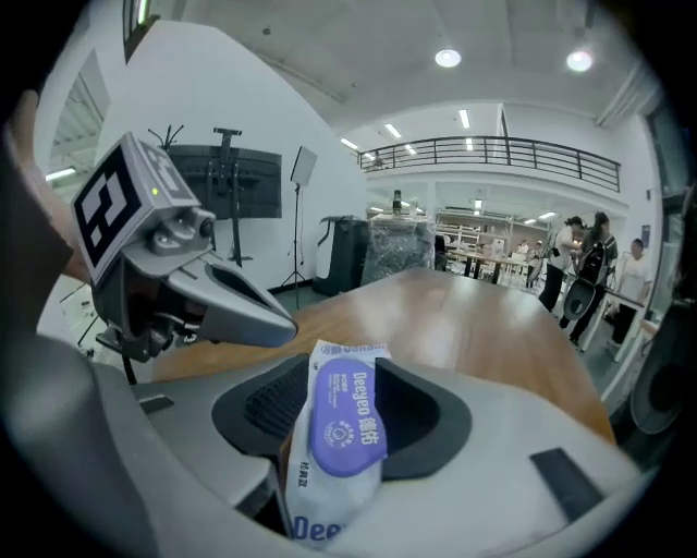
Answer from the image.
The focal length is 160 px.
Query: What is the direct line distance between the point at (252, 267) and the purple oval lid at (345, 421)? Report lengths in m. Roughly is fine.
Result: about 1.9 m
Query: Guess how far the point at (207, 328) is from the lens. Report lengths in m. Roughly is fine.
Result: about 0.1 m
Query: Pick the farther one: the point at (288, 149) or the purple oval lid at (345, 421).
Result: the point at (288, 149)
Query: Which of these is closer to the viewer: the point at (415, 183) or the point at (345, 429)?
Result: the point at (345, 429)
